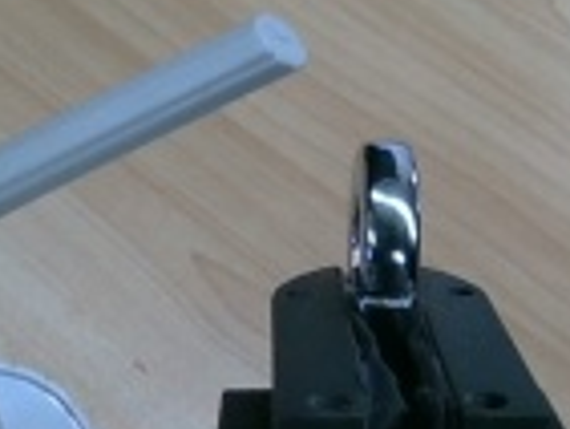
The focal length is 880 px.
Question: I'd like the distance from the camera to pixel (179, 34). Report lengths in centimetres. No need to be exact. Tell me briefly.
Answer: Pixel (179, 34) is at a depth of 30cm.

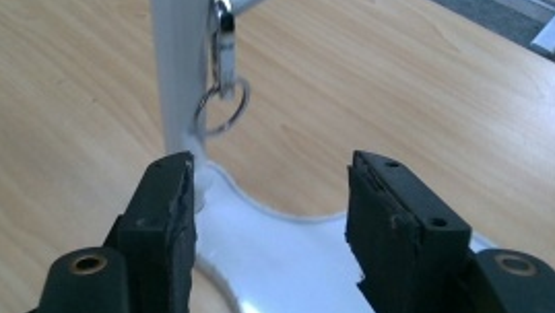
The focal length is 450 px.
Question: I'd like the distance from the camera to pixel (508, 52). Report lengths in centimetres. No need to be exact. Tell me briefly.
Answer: Pixel (508, 52) is at a depth of 39cm.

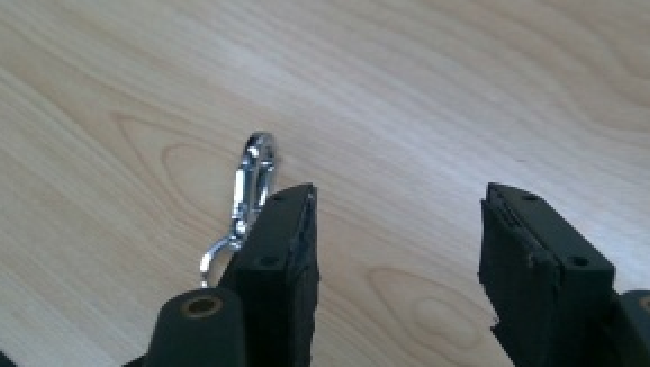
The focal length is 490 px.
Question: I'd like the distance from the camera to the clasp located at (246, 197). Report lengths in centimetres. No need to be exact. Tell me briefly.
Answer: The clasp located at (246, 197) is at a depth of 19cm.

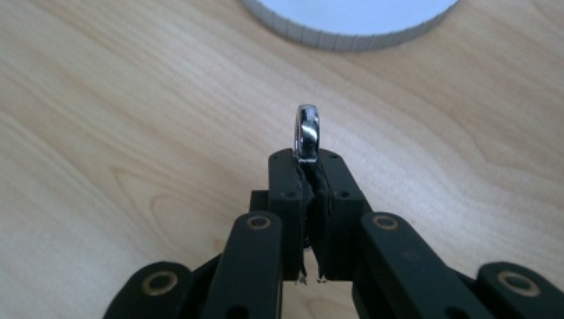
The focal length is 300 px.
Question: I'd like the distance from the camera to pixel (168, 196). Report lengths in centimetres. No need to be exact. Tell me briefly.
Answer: Pixel (168, 196) is at a depth of 17cm.

